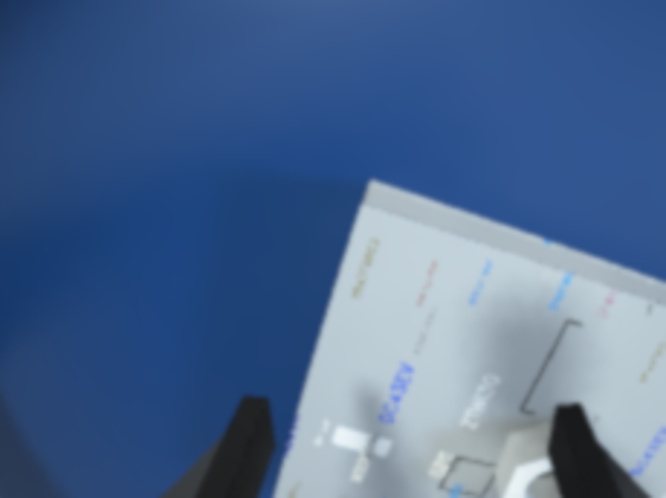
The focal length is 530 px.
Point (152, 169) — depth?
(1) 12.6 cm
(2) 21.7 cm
2

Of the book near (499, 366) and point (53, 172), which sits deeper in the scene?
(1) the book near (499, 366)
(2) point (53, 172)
2

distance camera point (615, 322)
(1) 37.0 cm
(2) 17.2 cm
2

